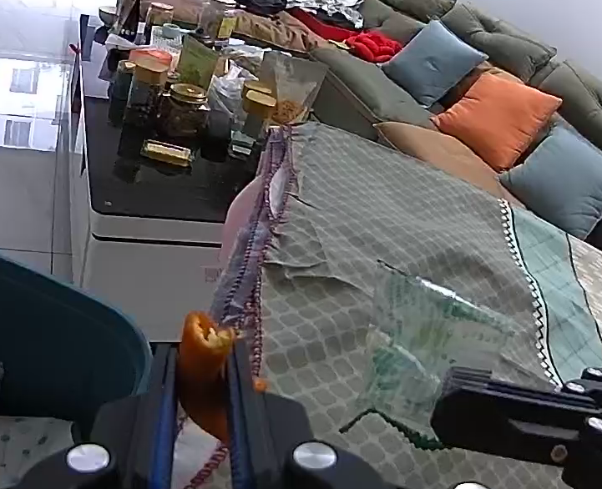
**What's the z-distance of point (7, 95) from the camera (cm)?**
171.8 cm

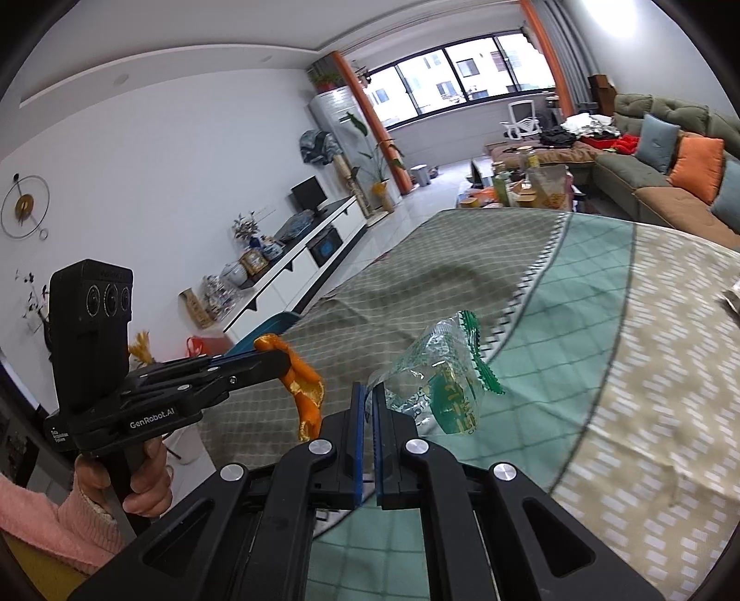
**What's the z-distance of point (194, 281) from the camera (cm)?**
162.3 cm

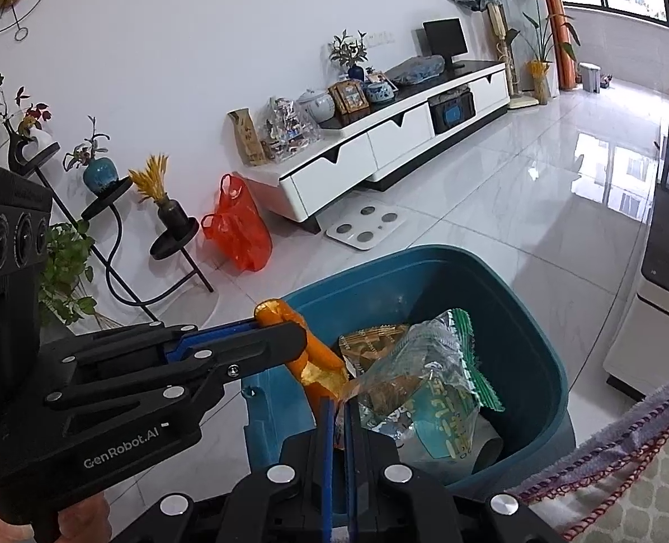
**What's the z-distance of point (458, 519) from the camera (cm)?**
5.5 cm

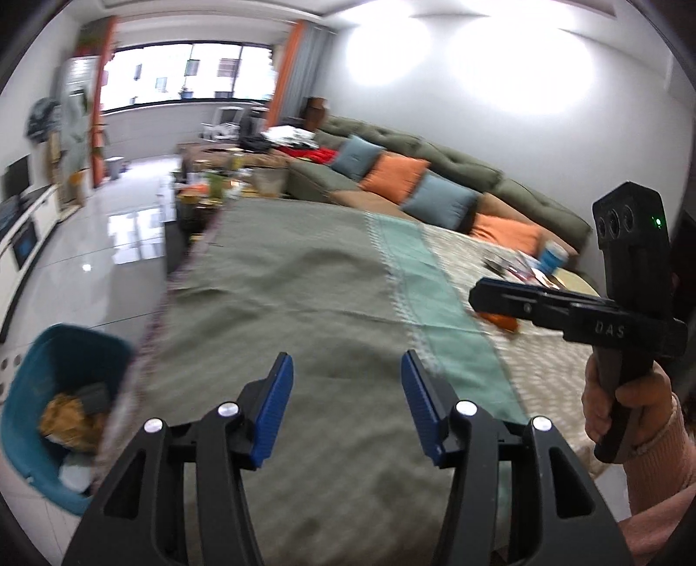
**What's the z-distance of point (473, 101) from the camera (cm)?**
152.9 cm

